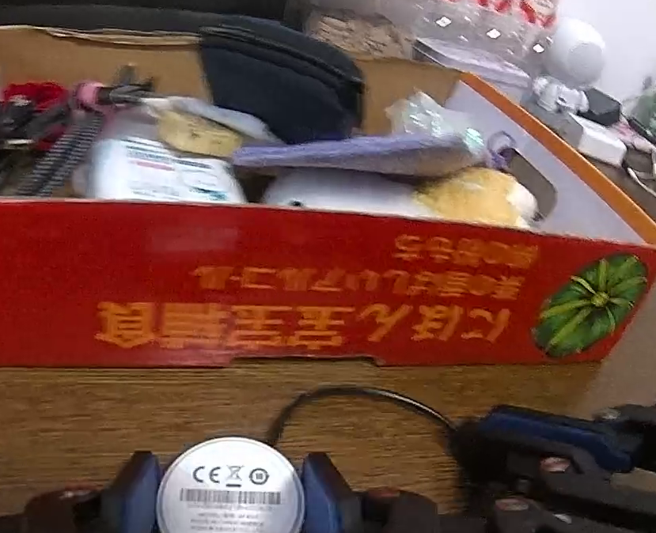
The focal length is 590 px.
> What's the z-distance of the spot at pixel (351, 519) from the camera? Reply in plain English.
Roughly 4.2 inches from the viewpoint.
> Work out how far the spot at pixel (584, 47) is from the camera's viewpoint. Reply in plain English.
Estimated at 24.0 inches.
> What depth does the camera see the spot at pixel (126, 43) at? Reply in plain English.
Roughly 13.3 inches from the viewpoint.
> Tell me the distance between the camera and the spot at pixel (221, 119). Reply in plain English.
10.2 inches.
> I need to know which is nearer the camera, the spot at pixel (130, 382) or the spot at pixel (0, 228). Reply in plain English.
The spot at pixel (0, 228), it seems.
> Depth to the spot at pixel (439, 291), please. Reply in plain English.
Somewhere near 8.4 inches.
> How long would a straight line from the spot at pixel (126, 43) to the spot at pixel (130, 382) be? Reply in plain English.
Roughly 9.4 inches in a straight line.
